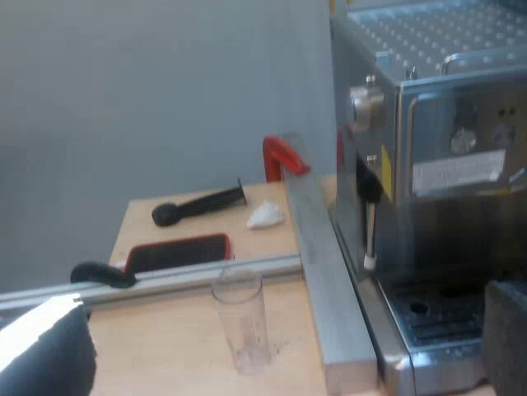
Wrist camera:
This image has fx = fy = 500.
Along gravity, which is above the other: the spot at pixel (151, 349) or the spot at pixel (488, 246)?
the spot at pixel (488, 246)

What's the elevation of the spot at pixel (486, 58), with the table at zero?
approximately 31.7cm

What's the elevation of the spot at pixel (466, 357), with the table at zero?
approximately 4.9cm

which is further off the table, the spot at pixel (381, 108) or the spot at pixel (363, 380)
the spot at pixel (381, 108)

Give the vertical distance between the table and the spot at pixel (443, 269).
approximately 5.5cm

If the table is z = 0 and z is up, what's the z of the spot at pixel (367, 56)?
approximately 31.3cm

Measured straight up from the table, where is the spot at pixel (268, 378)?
approximately 0.0cm

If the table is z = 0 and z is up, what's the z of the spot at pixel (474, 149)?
approximately 26.1cm

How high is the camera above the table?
approximately 43.2cm

